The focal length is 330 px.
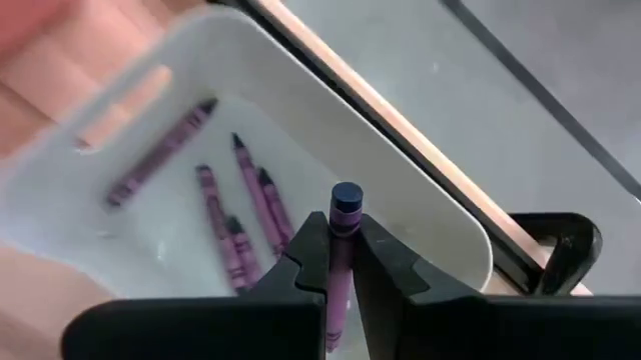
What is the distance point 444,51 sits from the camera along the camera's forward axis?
4.319 ft

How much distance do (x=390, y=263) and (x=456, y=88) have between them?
1.387 metres

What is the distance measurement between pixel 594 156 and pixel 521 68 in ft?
1.619

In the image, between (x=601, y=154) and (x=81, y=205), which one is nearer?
(x=81, y=205)

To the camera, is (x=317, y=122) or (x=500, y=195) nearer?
(x=317, y=122)

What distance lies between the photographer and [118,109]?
21.6 centimetres

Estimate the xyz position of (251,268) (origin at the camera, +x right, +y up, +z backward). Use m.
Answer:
(-0.042, -0.058, -0.209)

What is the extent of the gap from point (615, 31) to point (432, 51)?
100.8 cm

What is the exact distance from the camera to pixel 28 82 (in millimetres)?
208

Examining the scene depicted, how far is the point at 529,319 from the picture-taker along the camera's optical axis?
0.034m

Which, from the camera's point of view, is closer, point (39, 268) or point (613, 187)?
point (39, 268)

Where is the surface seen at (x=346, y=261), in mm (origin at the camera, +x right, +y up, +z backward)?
(8, -25, -97)

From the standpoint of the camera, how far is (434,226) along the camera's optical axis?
192 mm

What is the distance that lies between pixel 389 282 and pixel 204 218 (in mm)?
169

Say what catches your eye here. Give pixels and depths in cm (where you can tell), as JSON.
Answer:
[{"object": "purple stick", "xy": [341, 235]}, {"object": "white bin", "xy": [441, 224], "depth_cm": 18.6}]

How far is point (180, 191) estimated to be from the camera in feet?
0.693

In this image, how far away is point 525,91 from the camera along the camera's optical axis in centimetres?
136.7

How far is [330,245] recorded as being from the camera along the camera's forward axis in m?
0.081
